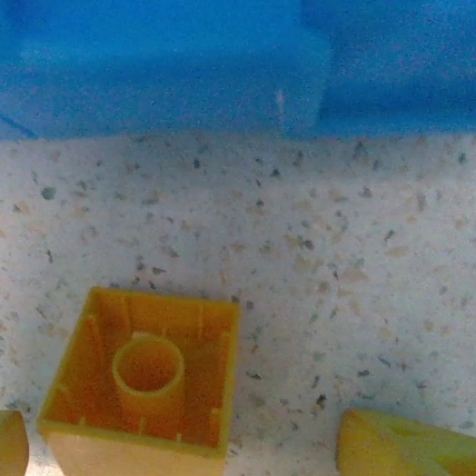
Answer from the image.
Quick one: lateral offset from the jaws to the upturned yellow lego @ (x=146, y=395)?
Left 0.6 cm

